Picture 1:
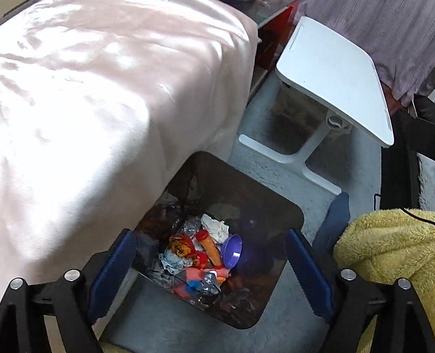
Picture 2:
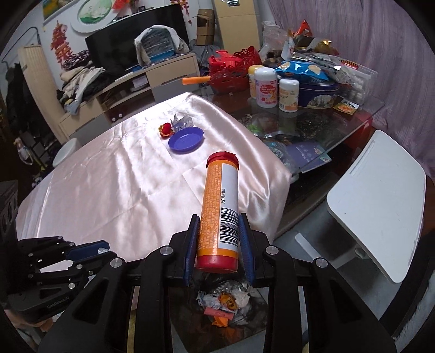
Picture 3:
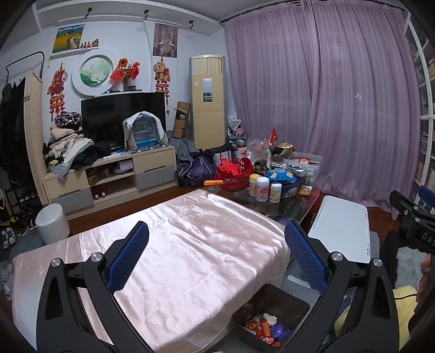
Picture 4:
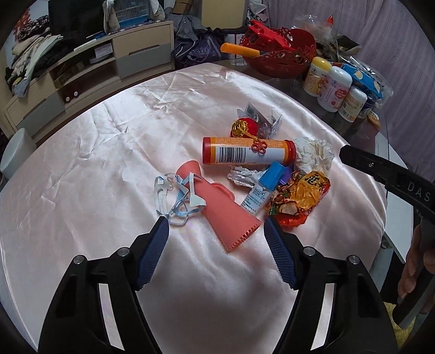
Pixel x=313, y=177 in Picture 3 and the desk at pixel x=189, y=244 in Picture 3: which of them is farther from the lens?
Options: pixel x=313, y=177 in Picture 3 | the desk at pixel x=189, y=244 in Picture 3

pixel x=313, y=177 in Picture 3

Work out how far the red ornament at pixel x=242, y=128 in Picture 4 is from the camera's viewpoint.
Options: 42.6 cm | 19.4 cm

19.4 cm

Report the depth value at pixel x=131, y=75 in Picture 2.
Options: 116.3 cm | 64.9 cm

116.3 cm

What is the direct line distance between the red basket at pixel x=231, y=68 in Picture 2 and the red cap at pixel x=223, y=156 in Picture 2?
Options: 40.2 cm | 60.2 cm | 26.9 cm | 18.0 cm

40.2 cm

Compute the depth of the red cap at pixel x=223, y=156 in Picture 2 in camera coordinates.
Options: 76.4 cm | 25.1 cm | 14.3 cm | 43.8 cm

14.3 cm

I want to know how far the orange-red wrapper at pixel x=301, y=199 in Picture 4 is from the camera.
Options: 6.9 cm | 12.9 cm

12.9 cm

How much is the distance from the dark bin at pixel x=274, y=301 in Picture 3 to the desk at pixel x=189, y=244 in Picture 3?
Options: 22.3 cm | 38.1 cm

38.1 cm

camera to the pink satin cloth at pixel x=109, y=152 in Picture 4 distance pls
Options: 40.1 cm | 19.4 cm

19.4 cm

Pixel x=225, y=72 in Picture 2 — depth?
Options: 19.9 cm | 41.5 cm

41.5 cm

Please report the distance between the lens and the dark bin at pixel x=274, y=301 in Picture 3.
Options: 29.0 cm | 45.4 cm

45.4 cm

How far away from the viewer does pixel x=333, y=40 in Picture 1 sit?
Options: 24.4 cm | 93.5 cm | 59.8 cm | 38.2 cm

59.8 cm

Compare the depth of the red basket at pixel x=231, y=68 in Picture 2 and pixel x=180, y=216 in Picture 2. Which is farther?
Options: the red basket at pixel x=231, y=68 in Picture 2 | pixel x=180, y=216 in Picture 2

the red basket at pixel x=231, y=68 in Picture 2

